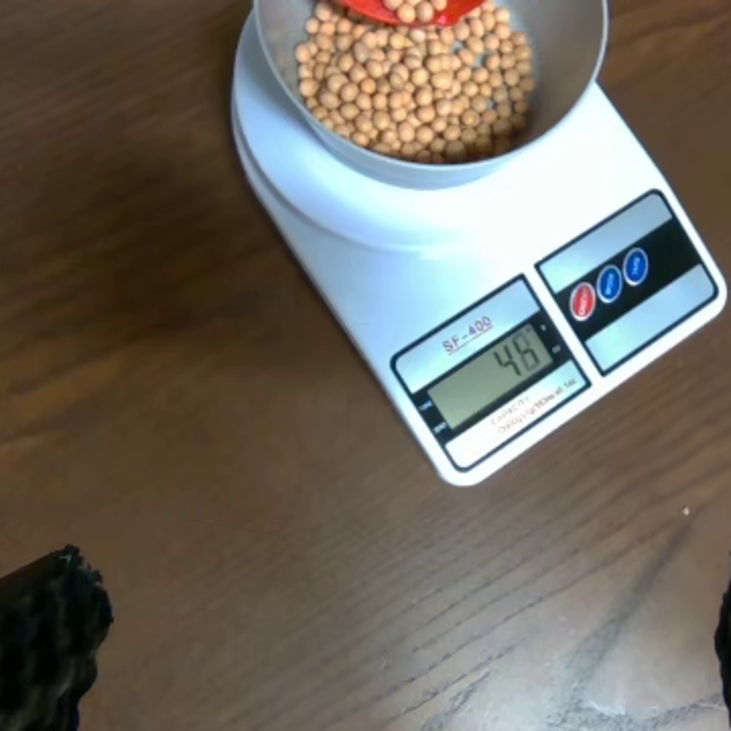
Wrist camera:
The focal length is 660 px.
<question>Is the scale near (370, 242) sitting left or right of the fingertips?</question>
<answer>Left.</answer>
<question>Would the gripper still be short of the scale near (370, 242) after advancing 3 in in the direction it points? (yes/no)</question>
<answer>Yes.</answer>
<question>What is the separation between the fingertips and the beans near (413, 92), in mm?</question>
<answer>The fingertips are 204 mm from the beans near (413, 92).</answer>
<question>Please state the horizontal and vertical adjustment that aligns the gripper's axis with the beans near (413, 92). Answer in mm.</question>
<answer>The sideways and vertical offset from the gripper's axis to the beans near (413, 92) is 1 mm left and 56 mm up.</answer>
